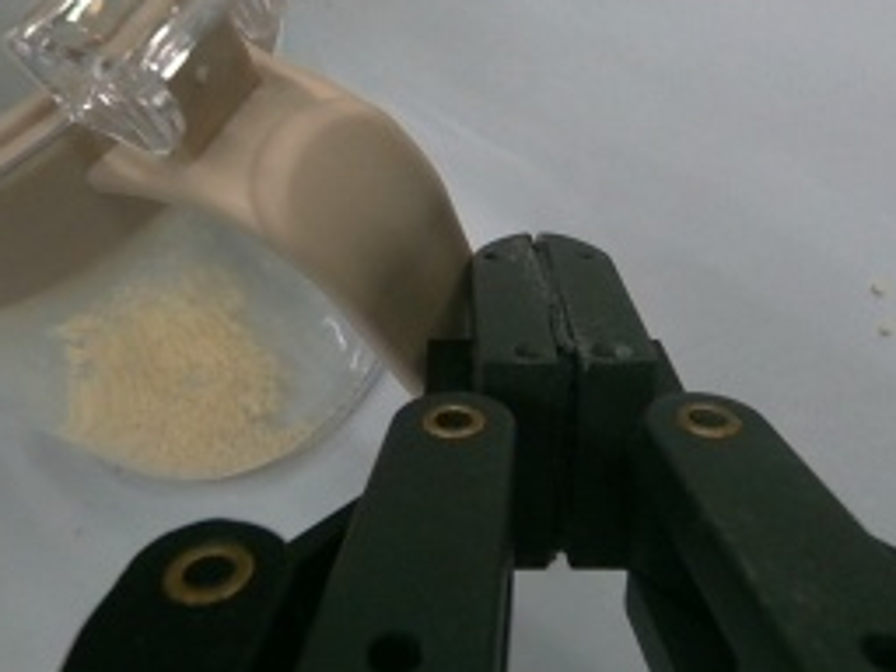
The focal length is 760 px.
For grasp planning: is the width of the little yellowish powder more than 6.1 cm? Reply YES or NO.
NO

To reach the jug in this image, which way should the little yellowish powder go vertically?
up

The little yellowish powder is the goal; which way does the jug move relative to the camera: farther or closer?
farther

To be horizontally centred in the wrist-camera photo, does the jug need to move right or left?
right

Does the little yellowish powder need to be pushed right or left to be horizontally centred in the photo?
right

